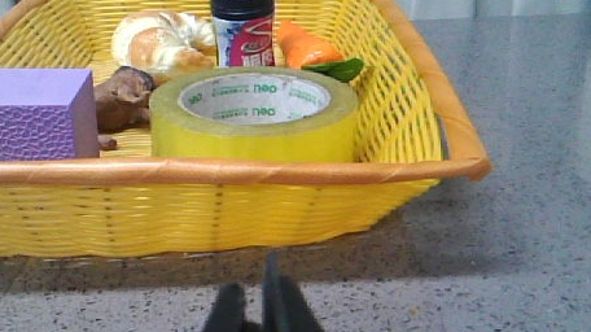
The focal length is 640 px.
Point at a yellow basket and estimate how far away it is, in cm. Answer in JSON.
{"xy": [161, 202], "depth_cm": 27.0}
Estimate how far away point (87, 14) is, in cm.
59.1
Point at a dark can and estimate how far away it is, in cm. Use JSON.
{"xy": [243, 21], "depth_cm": 46.5}
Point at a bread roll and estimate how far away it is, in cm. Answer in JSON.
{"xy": [161, 40], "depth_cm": 49.6}
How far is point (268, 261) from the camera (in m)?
0.290
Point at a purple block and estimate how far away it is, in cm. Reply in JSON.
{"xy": [21, 114], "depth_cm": 31.2}
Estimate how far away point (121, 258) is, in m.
0.307
